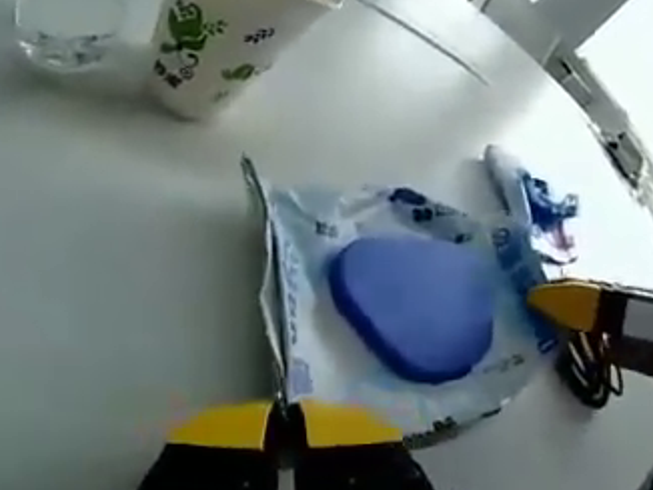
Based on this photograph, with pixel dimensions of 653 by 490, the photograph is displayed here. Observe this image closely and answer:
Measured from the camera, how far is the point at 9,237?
0.109m

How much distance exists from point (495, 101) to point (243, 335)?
20.11 inches

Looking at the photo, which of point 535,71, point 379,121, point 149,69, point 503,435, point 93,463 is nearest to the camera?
point 93,463

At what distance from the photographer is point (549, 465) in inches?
8.52

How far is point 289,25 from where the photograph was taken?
0.483 feet

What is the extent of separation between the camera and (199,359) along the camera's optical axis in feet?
0.435

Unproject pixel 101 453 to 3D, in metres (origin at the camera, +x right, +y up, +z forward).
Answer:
(-0.063, -0.062, 0.099)

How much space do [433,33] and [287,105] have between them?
1.326 ft

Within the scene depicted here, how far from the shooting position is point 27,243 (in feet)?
0.370

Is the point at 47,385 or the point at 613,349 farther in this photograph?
the point at 613,349

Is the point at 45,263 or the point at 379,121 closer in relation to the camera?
the point at 45,263

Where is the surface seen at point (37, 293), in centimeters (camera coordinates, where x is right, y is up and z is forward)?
(-8.9, -1.6, 10.9)

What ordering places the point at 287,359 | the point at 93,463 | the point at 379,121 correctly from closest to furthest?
the point at 93,463, the point at 287,359, the point at 379,121

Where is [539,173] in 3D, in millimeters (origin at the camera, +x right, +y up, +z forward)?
(269, 85, 478)

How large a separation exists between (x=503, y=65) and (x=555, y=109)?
25.8 centimetres

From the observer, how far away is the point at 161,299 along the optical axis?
13.5cm

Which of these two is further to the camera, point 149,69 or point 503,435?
point 503,435

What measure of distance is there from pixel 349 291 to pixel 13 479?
5.63 inches

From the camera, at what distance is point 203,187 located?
0.169 metres

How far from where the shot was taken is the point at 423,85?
37.8 cm

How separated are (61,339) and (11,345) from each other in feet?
0.054

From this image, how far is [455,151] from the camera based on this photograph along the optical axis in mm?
339

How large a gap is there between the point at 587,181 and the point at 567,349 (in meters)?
0.538
